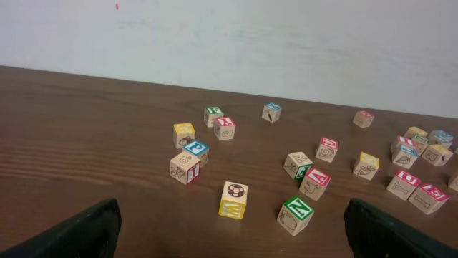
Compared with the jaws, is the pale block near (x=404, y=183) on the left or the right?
right
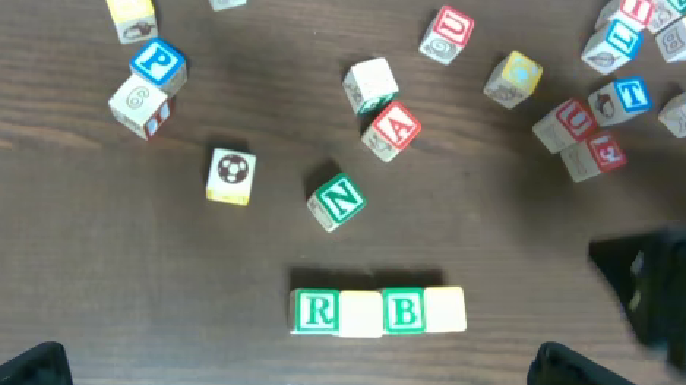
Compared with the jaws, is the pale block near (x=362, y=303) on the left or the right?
right
